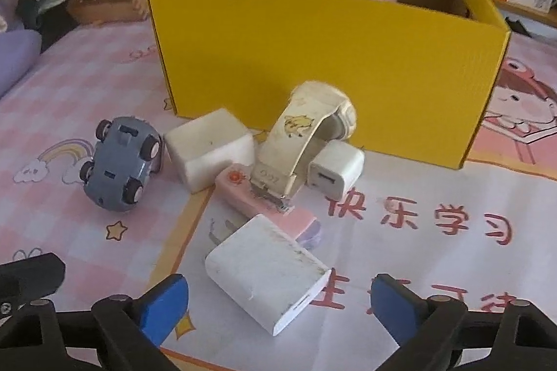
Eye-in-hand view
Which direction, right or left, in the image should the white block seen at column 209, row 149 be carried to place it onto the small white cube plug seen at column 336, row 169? Right.
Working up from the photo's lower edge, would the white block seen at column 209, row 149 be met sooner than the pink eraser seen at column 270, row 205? No.
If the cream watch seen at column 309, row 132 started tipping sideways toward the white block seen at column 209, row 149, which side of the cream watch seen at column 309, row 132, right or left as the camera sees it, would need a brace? Left.
